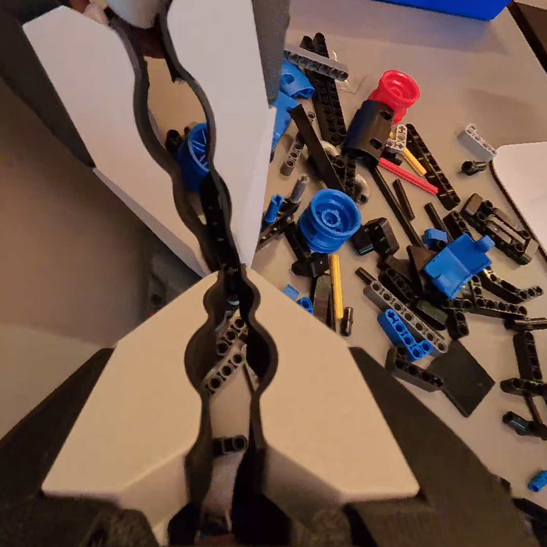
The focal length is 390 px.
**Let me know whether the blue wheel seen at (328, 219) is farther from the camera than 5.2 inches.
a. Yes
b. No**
a

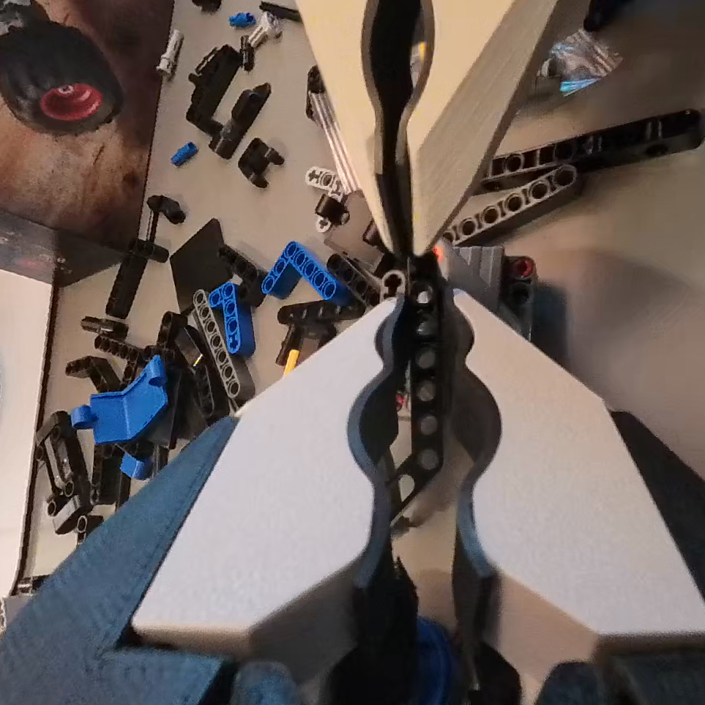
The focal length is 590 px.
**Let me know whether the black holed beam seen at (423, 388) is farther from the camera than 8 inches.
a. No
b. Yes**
a

